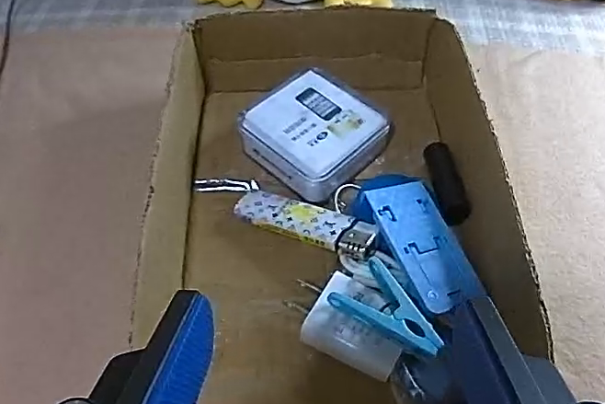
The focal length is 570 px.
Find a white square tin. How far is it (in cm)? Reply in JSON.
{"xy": [313, 132], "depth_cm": 33.0}
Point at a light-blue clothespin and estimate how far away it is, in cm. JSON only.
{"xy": [405, 311], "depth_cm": 24.7}
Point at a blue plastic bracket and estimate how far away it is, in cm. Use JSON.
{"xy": [410, 237], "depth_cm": 28.5}
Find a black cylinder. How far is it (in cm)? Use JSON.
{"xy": [447, 182], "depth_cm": 31.5}
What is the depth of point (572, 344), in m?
0.281
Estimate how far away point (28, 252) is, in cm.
30.6
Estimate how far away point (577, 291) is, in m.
0.302
